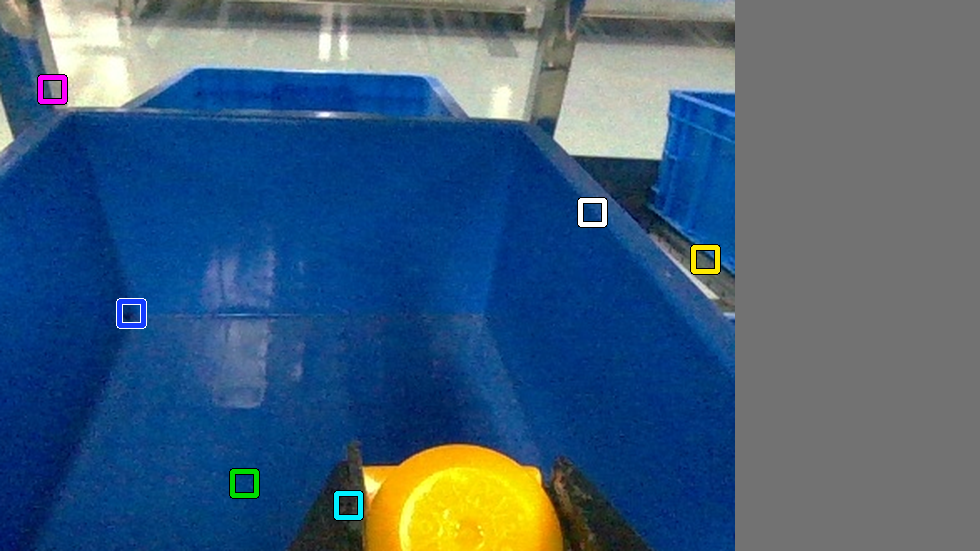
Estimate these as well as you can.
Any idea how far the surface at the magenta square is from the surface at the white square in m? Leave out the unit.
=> 0.737
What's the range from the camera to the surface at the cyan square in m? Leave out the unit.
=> 0.080
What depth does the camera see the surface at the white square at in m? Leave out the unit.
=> 0.383
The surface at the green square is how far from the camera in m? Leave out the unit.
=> 0.420
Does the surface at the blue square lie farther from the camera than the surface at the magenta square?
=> No
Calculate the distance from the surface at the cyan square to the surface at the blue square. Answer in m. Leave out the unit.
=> 0.536
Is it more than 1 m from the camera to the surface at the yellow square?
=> No
